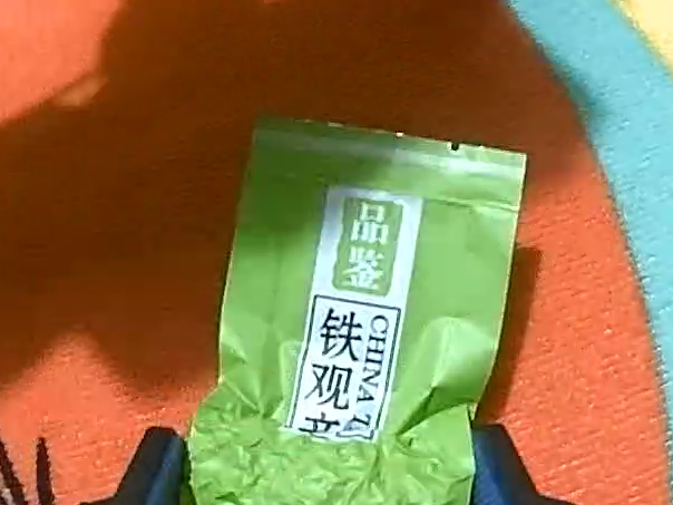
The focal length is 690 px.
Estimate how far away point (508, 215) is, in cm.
11.8
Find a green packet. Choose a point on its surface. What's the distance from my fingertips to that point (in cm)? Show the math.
Where the fingertips would meet: pixel (327, 459), depth ≈ 12.9 cm
Green packet: pixel (373, 244), depth ≈ 12.1 cm
Ahead = object depth - fingertip depth = 12.1 - 12.9 = -0.8 cm
Right of the fingertips ≈ 0.8 cm
Down from the fingertips ≈ -4.1 cm
Distance = √(ahead² + right² + down²) = √((-0.8)² + 0.8² + (-4.1)²) = 4.3 cm
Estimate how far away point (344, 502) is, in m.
0.112
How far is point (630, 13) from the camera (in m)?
0.191
